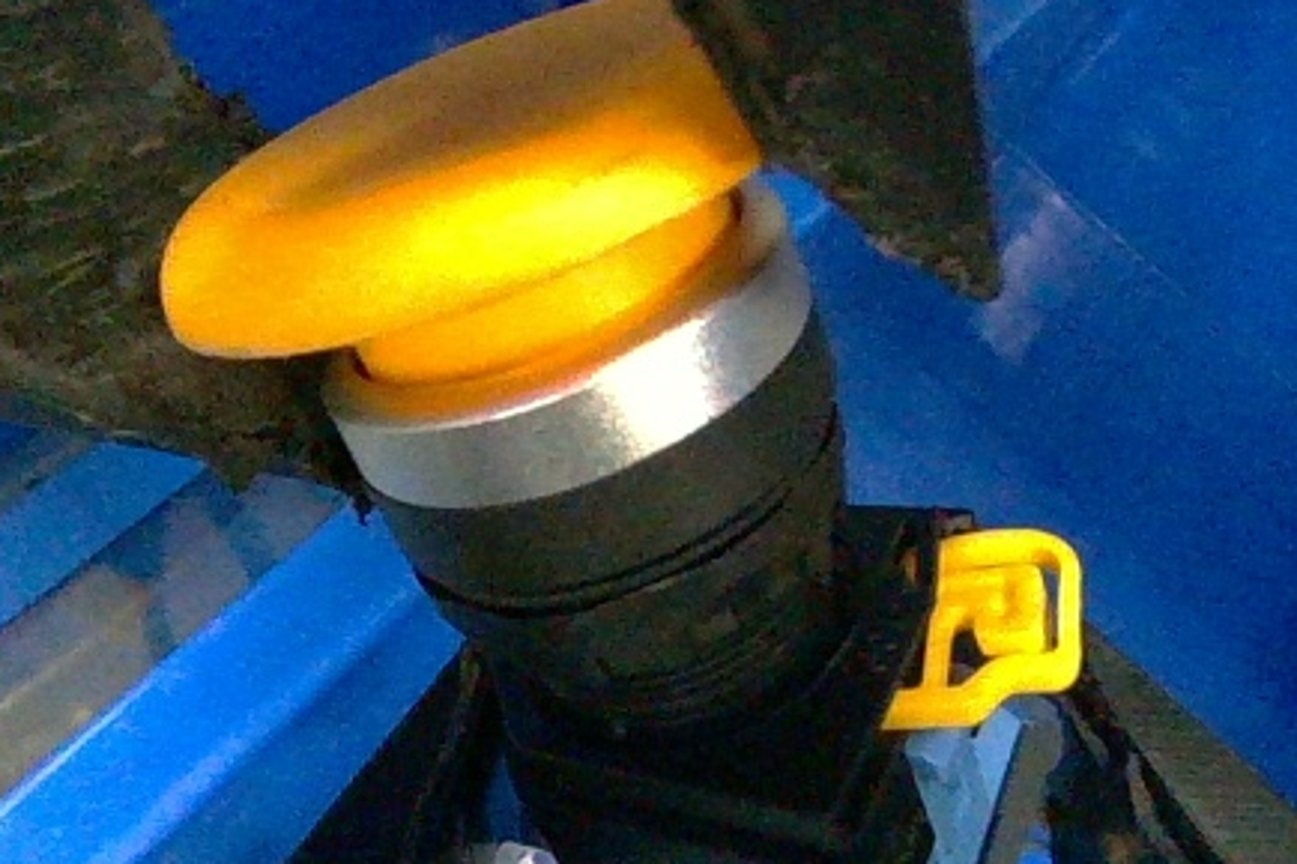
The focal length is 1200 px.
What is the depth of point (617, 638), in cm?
6.9
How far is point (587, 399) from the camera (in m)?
0.06
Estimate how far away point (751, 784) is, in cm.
7.1
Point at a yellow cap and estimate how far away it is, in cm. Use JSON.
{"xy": [506, 204], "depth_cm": 5.6}
